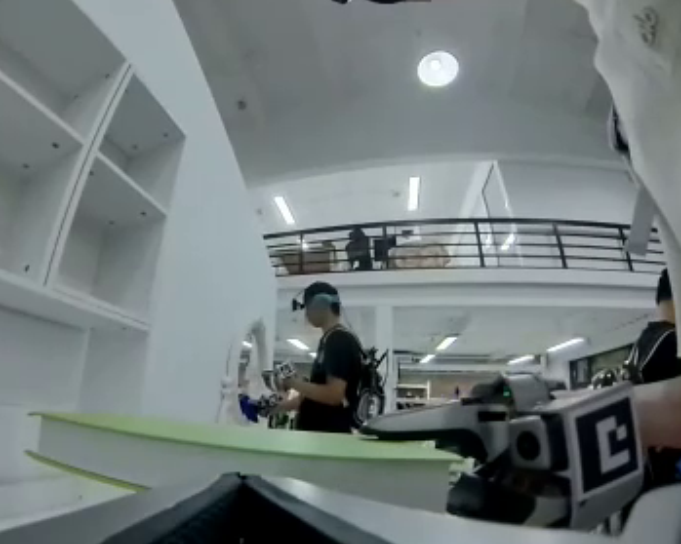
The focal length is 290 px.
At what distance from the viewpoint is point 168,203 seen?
71.1 cm

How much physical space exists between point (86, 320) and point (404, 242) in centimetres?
498.0

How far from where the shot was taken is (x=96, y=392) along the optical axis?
52.9 cm

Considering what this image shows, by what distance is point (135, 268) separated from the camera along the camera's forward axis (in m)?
0.640

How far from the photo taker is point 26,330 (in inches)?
16.48

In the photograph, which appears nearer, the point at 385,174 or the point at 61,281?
the point at 61,281

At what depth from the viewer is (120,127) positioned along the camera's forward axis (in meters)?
0.717

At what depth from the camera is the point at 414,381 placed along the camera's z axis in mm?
5779

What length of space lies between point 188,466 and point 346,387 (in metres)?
1.321

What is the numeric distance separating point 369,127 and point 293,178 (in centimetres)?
165.7

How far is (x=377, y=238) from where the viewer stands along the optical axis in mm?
5160

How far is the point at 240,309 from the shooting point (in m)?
1.737

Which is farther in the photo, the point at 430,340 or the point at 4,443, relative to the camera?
the point at 430,340

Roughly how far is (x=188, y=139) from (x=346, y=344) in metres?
1.085

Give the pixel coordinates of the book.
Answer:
(258, 457)

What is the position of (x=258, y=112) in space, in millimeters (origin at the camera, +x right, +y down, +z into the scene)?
(-1281, -2900, 4978)

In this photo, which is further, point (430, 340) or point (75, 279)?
point (430, 340)

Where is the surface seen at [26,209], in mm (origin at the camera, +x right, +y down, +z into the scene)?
(-635, -176, 400)
